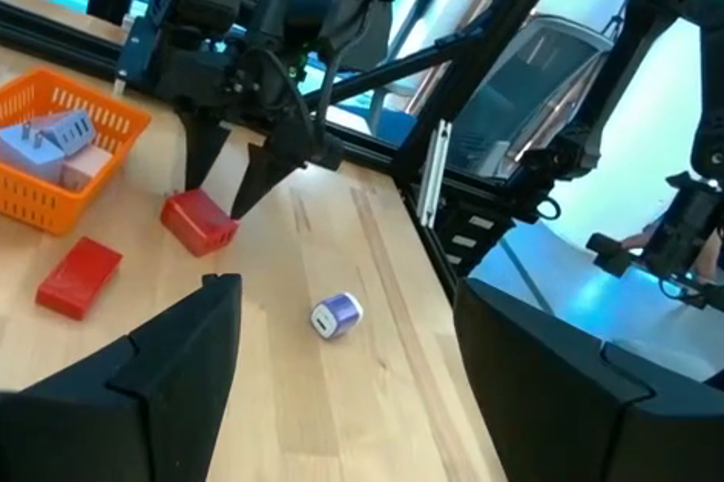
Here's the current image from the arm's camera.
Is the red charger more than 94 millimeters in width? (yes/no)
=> no
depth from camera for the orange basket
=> 375 millimeters
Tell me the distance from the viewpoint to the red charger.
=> 447 millimeters
